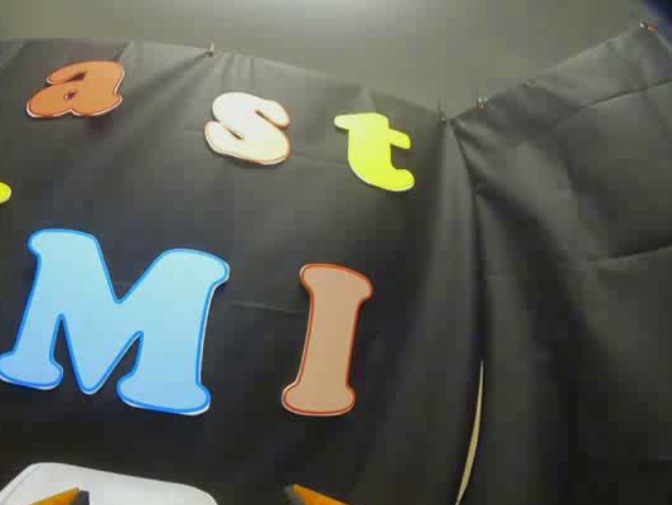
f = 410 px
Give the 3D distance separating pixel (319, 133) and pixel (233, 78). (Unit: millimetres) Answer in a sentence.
That's roughly 265 millimeters.
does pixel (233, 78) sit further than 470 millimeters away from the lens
yep
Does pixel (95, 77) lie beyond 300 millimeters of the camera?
yep
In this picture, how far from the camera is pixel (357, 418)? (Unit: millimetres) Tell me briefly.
Depth: 697 millimeters.
